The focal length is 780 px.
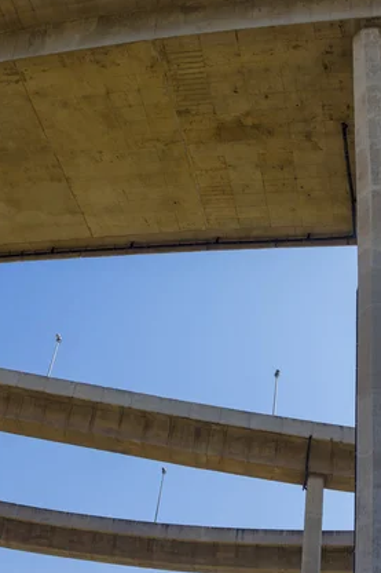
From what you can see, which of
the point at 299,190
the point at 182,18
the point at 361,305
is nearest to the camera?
the point at 361,305

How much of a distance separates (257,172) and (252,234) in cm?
270

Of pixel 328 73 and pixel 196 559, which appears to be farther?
pixel 196 559

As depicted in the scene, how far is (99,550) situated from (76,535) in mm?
1141

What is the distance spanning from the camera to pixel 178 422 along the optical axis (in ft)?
82.2

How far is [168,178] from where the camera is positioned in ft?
66.8

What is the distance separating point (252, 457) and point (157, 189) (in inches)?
371

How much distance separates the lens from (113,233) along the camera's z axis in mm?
22753

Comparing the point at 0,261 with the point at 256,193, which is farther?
the point at 0,261

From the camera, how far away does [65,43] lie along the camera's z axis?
17.1 m

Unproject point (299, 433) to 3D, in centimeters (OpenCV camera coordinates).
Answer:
(331, 446, 2370)

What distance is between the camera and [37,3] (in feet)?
55.0

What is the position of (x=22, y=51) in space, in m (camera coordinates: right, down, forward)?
(-3.72, -5.20, 17.37)

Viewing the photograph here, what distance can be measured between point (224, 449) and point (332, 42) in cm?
1363

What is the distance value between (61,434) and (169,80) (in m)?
13.3

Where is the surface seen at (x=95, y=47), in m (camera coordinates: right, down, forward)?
(-2.04, -5.13, 16.82)

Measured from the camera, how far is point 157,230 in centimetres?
2239

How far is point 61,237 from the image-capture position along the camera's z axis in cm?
2331

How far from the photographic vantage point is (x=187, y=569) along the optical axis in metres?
30.9

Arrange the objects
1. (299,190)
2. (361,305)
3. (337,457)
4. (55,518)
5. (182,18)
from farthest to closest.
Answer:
1. (55,518)
2. (337,457)
3. (299,190)
4. (182,18)
5. (361,305)

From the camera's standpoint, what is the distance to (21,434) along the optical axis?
2654cm

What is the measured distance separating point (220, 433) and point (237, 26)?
13.4 meters
